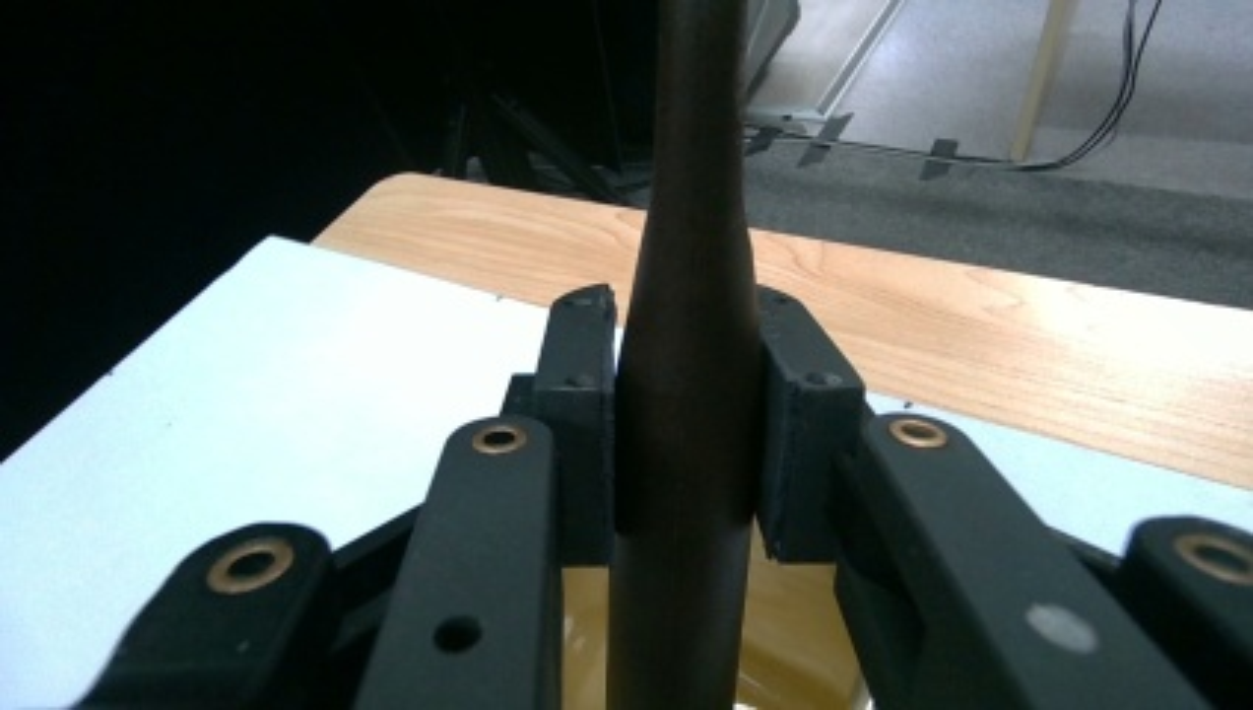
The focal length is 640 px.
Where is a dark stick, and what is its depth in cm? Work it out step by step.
Position in the image: (690, 365)
Endpoints: (622, 353), (760, 357)
Span in pixels = sqrt((760 - 622)^2 + (357 - 353)^2) = 138 px
Physical span ≈ 1.8 cm
Distance from the camera = focal length * physical span / span in pixels = 640 * 1.8 / 138 = 8.3 cm
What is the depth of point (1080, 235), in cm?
118.1
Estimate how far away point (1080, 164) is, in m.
1.301
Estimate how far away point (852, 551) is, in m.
0.074
